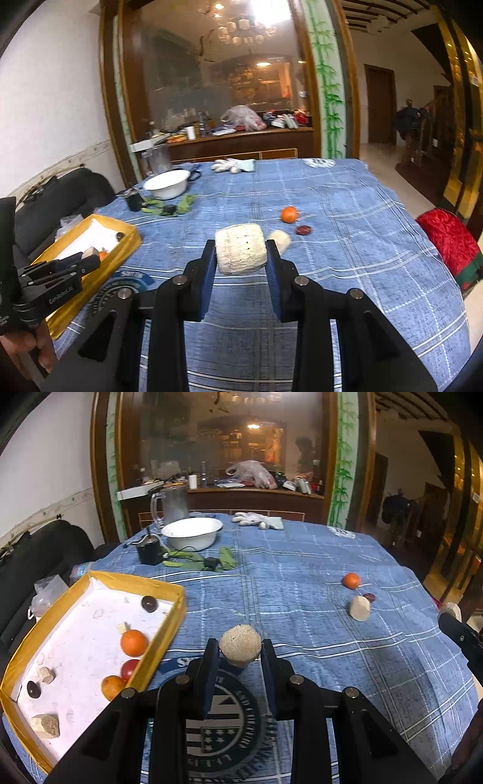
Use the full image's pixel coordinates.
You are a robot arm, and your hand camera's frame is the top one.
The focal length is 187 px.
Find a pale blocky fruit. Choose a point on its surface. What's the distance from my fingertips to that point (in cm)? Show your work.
Where the fingertips would meet: at (240, 250), depth ≈ 12.9 cm
Pale blocky fruit: at (240, 252), depth ≈ 10.6 cm
Ahead = object depth - fingertip depth = 10.6 - 12.9 = -2.3 cm
Right of the fingertips ≈ 0.0 cm
Down from the fingertips ≈ -0.5 cm
Straight-line distance = sqrt(ahead^2 + right^2 + down^2) = sqrt((-2.3)^2 + 0.0^2 + (-0.5)^2) = 2.4 cm
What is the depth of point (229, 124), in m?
1.107
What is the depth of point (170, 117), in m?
1.222
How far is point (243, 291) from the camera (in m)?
0.238
